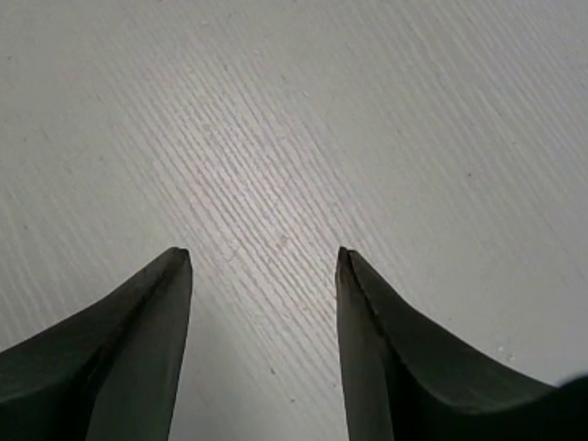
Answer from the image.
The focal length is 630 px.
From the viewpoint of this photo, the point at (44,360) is 8.3 centimeters away.
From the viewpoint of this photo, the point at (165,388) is 12.2 centimeters away.
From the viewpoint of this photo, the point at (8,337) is 23.3 centimeters away.
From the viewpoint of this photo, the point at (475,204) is 27.5 centimeters away.
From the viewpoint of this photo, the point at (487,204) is 27.7 centimeters away.
